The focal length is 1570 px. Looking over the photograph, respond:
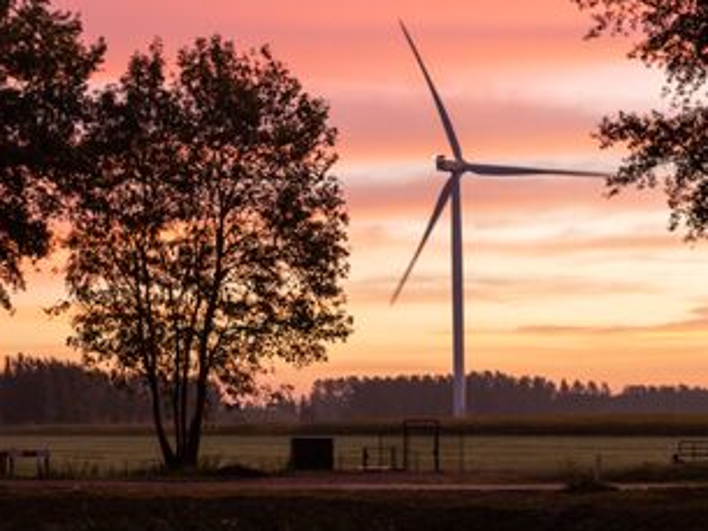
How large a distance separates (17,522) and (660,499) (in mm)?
15702

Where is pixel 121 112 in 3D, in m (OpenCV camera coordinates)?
(-8.18, -5.40, 54.76)

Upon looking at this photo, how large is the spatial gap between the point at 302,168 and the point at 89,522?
2078cm

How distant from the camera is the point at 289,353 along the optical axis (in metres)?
55.2

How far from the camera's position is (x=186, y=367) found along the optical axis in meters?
55.2

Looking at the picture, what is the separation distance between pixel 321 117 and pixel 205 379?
1026 cm

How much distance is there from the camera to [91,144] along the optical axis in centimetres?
5377

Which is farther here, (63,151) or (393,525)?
(63,151)

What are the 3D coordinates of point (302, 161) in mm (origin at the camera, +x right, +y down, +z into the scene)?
(-1832, -3719, 55808)

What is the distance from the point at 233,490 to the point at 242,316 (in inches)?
515

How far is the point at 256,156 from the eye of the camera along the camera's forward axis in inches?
2181

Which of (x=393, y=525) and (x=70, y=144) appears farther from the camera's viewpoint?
(x=70, y=144)

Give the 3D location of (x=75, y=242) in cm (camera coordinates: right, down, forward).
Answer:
(-975, -81, 5429)

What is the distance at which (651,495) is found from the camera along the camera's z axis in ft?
127

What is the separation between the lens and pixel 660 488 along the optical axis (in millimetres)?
41070

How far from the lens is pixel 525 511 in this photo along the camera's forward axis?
37.4 metres

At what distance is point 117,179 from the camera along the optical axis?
54881mm

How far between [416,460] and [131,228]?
1708cm

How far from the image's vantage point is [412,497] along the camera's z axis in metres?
39.9

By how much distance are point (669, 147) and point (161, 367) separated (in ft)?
75.1

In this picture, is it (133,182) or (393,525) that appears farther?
(133,182)
